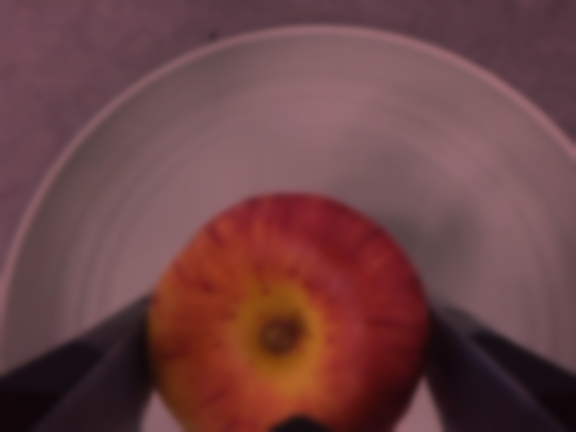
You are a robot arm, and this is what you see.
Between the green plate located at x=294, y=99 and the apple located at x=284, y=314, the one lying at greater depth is the green plate.
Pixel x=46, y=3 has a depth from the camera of 22cm.
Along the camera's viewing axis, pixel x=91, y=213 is 18cm out.
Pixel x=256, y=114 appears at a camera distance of 19cm.
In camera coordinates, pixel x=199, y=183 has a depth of 18cm.
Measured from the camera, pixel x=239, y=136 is 19cm away.
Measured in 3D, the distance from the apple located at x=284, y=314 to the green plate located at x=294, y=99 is 11cm.
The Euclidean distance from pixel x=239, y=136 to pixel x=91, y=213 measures 7cm.
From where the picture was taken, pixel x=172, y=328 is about 10cm away.
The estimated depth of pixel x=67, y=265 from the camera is 18cm.
